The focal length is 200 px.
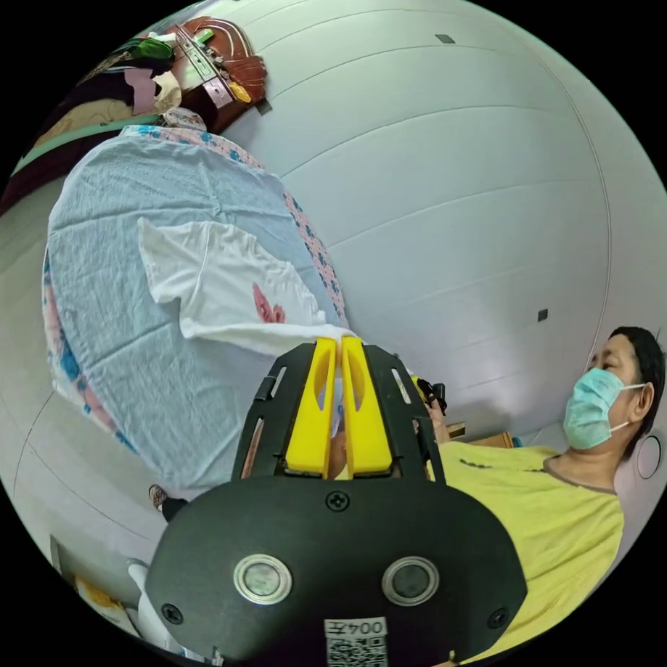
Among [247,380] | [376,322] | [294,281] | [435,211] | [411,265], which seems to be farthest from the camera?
[376,322]

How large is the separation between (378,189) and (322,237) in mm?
564

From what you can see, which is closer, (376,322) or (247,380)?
(247,380)

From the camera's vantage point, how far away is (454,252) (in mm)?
1340

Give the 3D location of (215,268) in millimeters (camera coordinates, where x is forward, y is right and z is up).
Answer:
(569, -374, 207)

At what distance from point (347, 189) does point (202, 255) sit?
119.9 cm

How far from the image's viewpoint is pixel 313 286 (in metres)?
1.16

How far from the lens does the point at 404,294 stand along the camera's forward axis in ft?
5.41

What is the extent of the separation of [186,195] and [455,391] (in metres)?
2.82

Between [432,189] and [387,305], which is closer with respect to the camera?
[432,189]

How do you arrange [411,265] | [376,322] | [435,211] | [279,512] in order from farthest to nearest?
[376,322] > [411,265] > [435,211] > [279,512]

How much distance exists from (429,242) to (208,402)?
1626 mm

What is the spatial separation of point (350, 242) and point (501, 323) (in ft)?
5.12

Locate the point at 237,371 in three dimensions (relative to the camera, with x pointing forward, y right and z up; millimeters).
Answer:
(553, -281, -110)

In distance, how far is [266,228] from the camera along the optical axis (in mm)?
900

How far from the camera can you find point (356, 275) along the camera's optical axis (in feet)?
5.42

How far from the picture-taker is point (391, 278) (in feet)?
5.25

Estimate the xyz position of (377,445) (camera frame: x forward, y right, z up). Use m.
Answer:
(0.064, 0.016, -0.039)

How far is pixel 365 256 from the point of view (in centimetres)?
154.6

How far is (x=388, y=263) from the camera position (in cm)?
153.1

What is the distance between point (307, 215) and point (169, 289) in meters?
1.32

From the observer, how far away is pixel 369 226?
1.40 m

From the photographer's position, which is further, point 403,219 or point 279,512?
point 403,219
